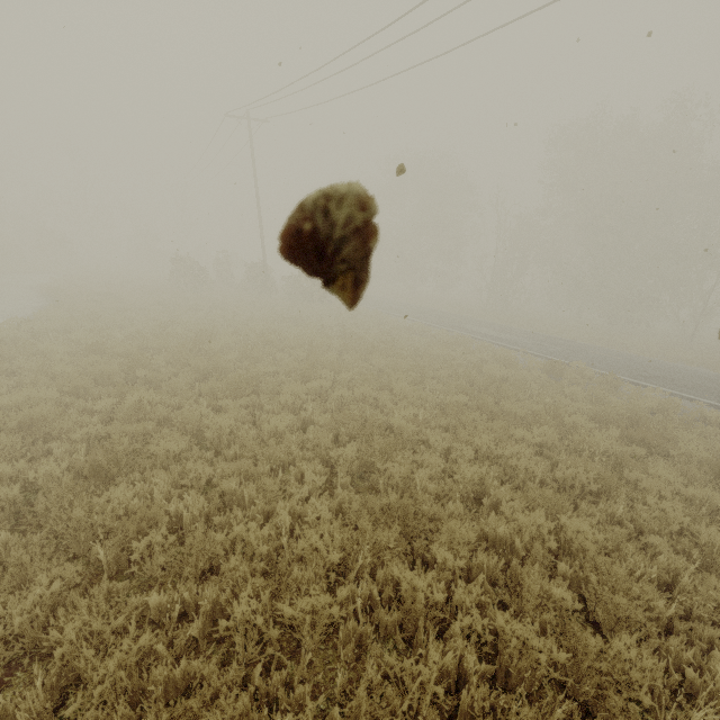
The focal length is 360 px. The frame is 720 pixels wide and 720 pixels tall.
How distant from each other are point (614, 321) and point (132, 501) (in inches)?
1373

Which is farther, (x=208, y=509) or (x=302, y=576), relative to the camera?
(x=208, y=509)

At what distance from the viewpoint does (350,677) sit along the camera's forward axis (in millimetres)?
3207

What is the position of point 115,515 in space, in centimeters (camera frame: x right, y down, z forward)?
(-303, 193, 445)

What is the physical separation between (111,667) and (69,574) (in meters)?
1.47

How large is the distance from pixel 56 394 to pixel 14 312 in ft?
43.4

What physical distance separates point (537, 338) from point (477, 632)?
1986cm

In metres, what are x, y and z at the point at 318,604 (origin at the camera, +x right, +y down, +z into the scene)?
(-0.37, 2.18, 3.21)

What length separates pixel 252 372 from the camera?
9.59 meters

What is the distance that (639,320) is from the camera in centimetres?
2947

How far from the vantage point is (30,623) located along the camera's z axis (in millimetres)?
3045

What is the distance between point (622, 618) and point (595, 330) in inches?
1174

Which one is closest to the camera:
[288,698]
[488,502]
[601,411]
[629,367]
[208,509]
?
[288,698]

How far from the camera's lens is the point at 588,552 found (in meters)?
4.40

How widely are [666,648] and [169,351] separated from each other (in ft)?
40.1

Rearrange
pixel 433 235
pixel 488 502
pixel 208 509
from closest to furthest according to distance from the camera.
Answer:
pixel 208 509 < pixel 488 502 < pixel 433 235

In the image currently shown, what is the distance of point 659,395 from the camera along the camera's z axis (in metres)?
12.7

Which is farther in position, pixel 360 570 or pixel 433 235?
pixel 433 235

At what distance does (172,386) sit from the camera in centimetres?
844

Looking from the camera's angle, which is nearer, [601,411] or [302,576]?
[302,576]

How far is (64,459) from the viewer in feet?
17.9

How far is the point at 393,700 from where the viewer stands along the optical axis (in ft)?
9.52
